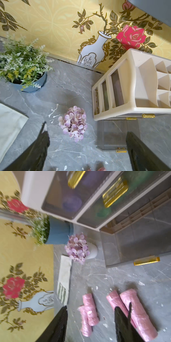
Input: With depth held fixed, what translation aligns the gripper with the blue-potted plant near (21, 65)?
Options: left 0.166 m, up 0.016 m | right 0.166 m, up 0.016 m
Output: left 0.166 m, up 0.016 m
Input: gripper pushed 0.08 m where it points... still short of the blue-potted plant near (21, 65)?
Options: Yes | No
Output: Yes
